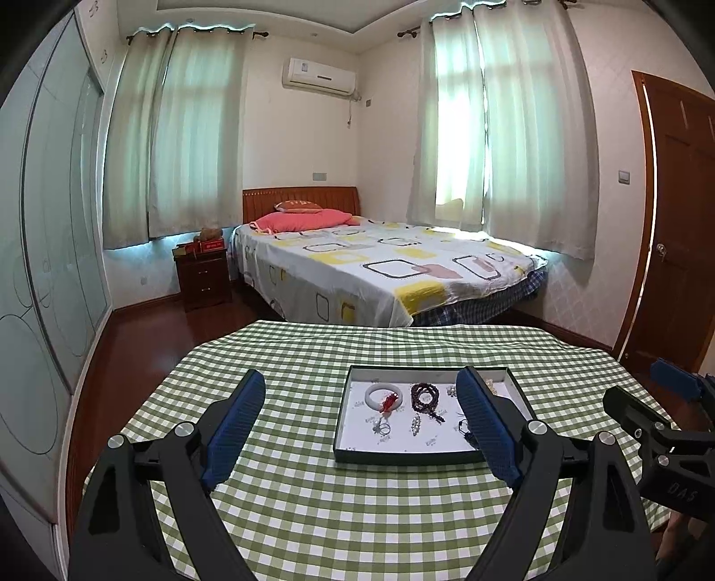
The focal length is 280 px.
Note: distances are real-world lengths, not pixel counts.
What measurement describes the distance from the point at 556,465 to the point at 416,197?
2505 mm

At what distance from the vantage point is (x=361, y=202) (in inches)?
121.09

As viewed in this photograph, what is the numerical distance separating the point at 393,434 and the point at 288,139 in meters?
2.89

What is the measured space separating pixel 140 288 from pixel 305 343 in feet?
7.41

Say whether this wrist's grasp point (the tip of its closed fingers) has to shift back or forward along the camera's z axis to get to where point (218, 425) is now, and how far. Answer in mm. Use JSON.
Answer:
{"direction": "back", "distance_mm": 54}

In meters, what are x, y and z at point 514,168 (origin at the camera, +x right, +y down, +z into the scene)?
(1.078, -0.924, 1.560)

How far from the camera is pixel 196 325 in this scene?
1.78m

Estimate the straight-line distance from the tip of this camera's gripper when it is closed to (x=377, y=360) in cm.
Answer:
48.4

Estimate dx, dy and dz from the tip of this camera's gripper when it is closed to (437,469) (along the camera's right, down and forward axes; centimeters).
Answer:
(11.0, 21.1, 20.1)

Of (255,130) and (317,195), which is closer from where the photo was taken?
(255,130)

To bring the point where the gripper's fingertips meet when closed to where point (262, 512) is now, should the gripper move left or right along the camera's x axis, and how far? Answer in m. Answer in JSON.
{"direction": "left", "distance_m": 0.126}

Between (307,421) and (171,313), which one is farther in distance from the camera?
(171,313)

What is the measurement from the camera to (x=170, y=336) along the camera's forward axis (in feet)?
5.21

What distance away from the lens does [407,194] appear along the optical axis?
2503 mm

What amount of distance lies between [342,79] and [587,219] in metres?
2.81

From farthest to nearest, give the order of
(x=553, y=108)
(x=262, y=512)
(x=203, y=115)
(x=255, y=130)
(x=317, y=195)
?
1. (x=317, y=195)
2. (x=255, y=130)
3. (x=203, y=115)
4. (x=553, y=108)
5. (x=262, y=512)

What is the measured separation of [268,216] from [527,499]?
2.53 meters

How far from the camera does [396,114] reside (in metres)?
2.35

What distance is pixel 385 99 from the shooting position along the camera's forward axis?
238.7cm

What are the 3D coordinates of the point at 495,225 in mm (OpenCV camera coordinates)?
(995, -547, 1818)

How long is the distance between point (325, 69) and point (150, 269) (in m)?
2.72

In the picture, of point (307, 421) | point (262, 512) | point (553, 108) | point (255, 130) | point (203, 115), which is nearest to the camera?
point (262, 512)

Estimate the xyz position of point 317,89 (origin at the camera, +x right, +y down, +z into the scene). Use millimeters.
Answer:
(-489, -2312, 2335)

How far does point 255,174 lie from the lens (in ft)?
7.70

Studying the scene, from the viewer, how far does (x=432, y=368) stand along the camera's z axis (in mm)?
517

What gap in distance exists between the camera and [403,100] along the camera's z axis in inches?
87.17
